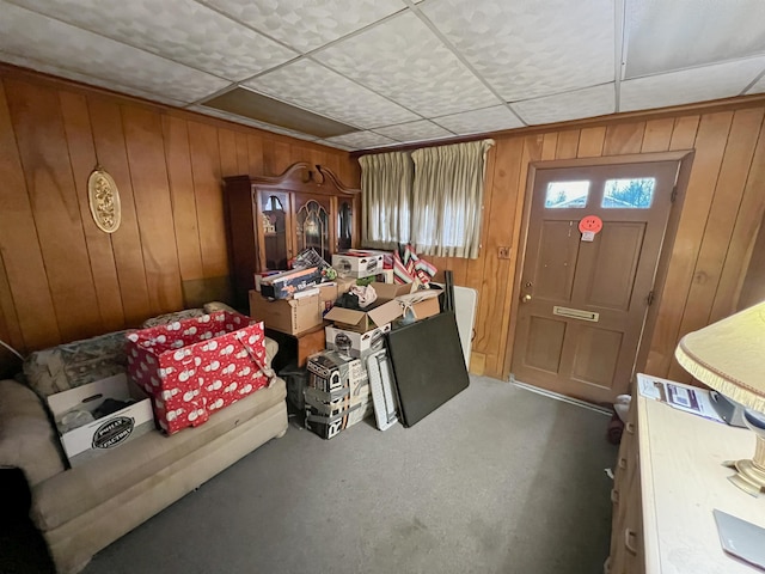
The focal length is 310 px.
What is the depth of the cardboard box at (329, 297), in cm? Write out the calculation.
Opposite edges: (323, 284), (324, 313)
Physical size ≈ 23.3 cm
Size in the image = √((324 - 323)² + (313 - 284)²) = 29 px
Depth = focal length · physical size / size in the image = 310 · 23.3 / 29 = 249.1 cm
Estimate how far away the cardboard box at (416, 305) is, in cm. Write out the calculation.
Opposite edges: (400, 303), (442, 292)
Physical size ≈ 38.5 cm
Size in the image = √((442 - 400)² + (303 - 292)²) = 43 px
Depth = focal length · physical size / size in the image = 310 · 38.5 / 43 = 277.6 cm
